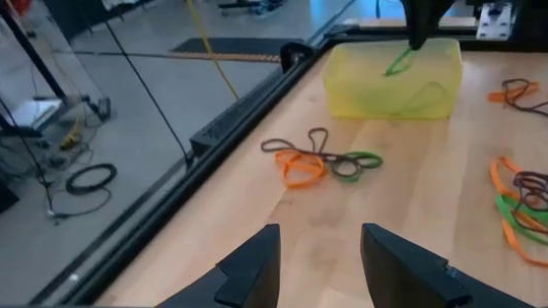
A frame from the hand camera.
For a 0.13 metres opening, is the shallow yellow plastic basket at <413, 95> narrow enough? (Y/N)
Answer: N
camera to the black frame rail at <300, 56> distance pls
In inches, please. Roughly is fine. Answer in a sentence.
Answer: From the lens, the black frame rail at <300, 56> is about 26 inches away.
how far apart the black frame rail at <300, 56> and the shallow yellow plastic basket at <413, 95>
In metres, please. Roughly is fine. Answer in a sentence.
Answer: Between the black frame rail at <300, 56> and the shallow yellow plastic basket at <413, 95>, the distance is 0.30 metres.
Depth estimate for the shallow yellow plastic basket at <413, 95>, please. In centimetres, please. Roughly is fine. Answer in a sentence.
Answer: Looking through the camera, the shallow yellow plastic basket at <413, 95> is about 44 centimetres away.
